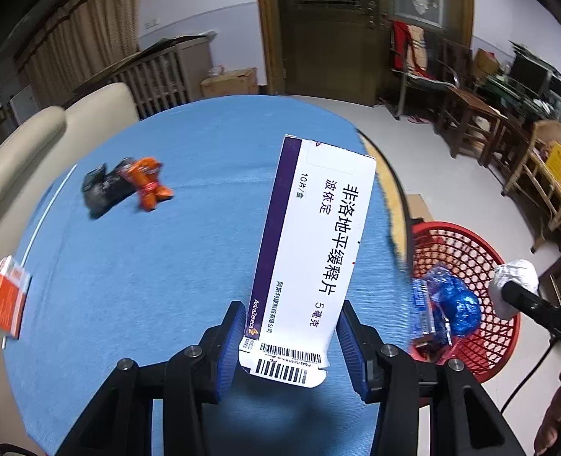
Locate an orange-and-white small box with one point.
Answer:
(5, 296)

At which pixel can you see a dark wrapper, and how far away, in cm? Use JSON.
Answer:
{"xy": [103, 189], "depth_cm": 29.1}

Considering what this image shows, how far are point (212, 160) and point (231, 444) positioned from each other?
0.370m

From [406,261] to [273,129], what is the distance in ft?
1.068

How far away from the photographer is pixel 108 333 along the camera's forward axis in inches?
7.17

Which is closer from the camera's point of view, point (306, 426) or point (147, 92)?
point (306, 426)

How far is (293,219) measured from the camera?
0.086 meters

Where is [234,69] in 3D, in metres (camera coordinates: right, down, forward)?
(-0.496, -1.697, 2.061)

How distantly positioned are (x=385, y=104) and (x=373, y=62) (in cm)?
48.3

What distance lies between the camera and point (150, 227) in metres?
0.273

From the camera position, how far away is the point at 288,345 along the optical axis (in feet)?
0.286

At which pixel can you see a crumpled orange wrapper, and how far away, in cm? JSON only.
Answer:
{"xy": [149, 183], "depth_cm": 27.7}

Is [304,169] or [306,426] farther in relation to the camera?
[306,426]

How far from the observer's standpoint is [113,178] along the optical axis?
0.298 meters

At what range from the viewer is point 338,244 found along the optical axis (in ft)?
0.276

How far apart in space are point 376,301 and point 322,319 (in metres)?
0.127

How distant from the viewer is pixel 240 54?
192.8cm

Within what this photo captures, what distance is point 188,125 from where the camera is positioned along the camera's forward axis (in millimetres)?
479

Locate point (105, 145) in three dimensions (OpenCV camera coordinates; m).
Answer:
(-0.531, -0.264, 0.536)

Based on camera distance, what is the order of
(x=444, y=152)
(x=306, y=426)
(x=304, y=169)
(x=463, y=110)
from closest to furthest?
1. (x=304, y=169)
2. (x=306, y=426)
3. (x=463, y=110)
4. (x=444, y=152)
